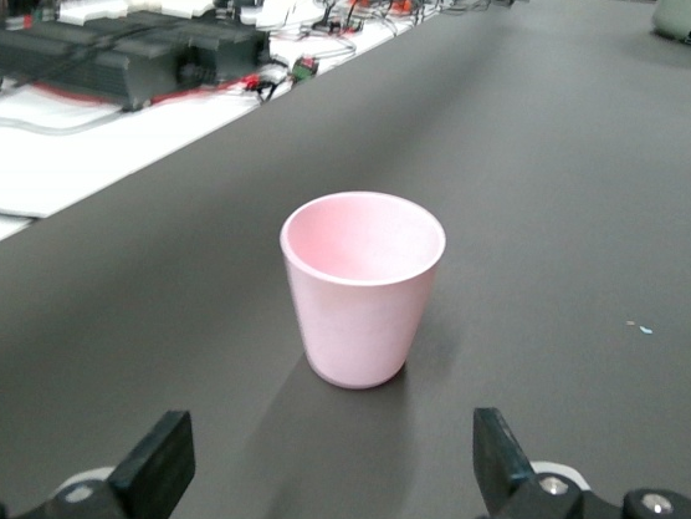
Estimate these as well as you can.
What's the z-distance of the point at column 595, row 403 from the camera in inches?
9.8
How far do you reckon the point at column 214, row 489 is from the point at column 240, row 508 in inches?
0.6
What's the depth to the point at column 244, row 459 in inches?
8.7
